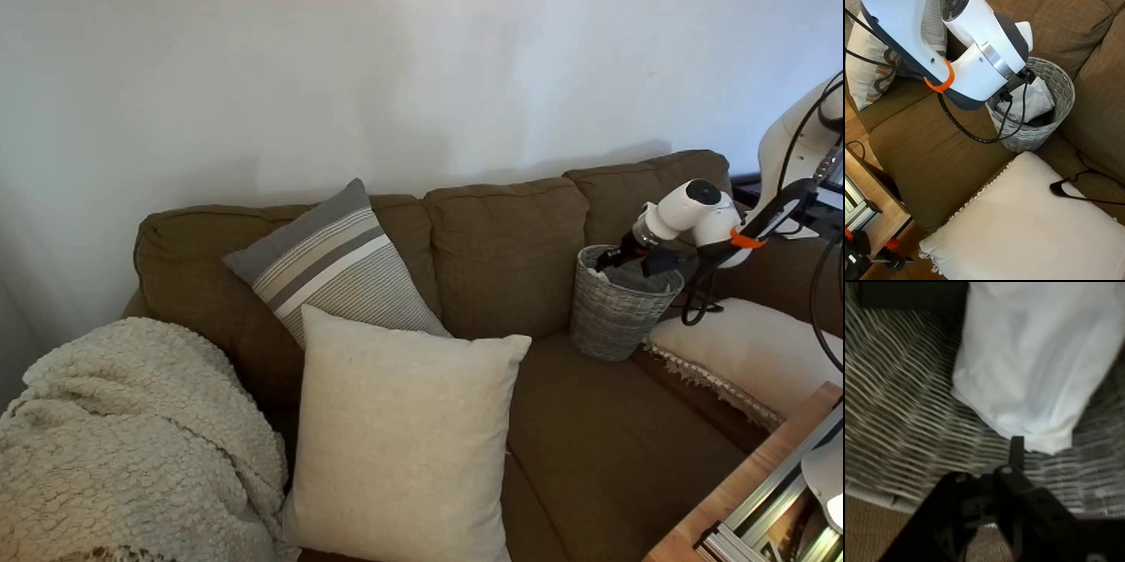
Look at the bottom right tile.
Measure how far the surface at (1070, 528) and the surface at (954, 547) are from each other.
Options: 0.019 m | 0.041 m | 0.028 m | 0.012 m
0.041 m
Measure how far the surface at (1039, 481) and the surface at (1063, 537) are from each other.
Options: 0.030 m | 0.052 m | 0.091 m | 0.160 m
0.160 m
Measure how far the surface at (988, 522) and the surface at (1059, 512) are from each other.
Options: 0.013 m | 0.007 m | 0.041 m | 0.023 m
0.041 m
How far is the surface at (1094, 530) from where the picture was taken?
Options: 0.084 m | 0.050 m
0.084 m
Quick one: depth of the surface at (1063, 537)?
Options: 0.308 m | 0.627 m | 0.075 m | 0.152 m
0.075 m
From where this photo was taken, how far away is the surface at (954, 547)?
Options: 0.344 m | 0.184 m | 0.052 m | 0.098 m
0.098 m
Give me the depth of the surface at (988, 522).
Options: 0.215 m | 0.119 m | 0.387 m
0.119 m
